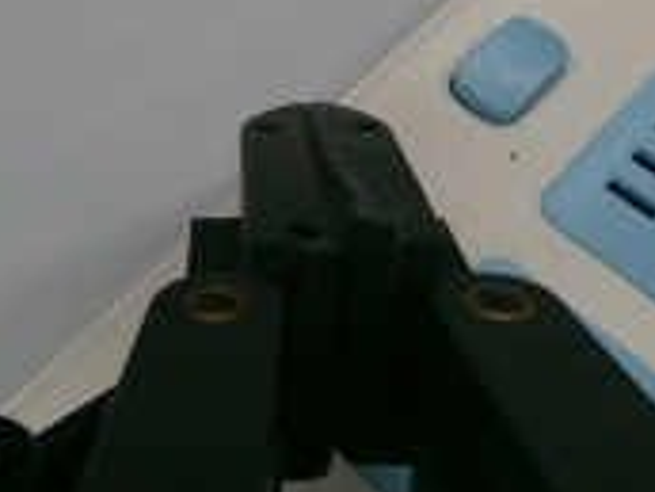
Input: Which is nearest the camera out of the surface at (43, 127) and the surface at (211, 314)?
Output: The surface at (211, 314) is nearer the lens.
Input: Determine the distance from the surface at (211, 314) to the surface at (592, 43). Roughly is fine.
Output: I get 8 centimetres.
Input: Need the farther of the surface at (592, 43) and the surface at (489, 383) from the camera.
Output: The surface at (592, 43), by depth.
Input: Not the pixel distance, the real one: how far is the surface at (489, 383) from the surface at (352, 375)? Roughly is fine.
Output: About 2 centimetres.
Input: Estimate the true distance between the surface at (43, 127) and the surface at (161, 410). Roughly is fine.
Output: ~11 centimetres
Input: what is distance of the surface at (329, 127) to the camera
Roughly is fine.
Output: About 10 centimetres from the camera.
